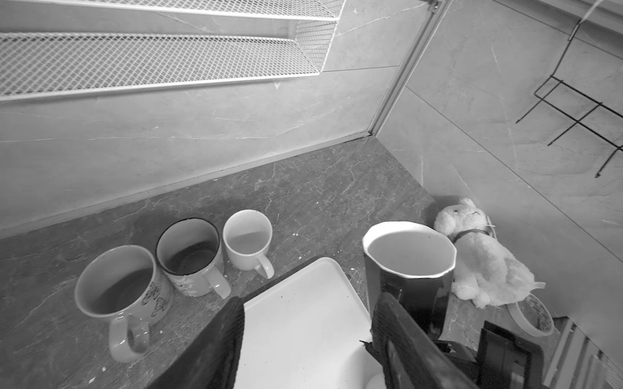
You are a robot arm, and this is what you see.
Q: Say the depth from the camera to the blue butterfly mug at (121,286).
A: 13.4 inches
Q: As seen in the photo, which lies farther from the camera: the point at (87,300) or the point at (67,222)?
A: the point at (67,222)
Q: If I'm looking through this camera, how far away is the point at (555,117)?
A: 18.8 inches
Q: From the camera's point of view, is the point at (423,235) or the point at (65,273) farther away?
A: the point at (65,273)
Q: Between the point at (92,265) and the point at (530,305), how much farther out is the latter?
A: 9.5 inches
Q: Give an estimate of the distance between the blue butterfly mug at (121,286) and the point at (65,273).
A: 4.8 inches
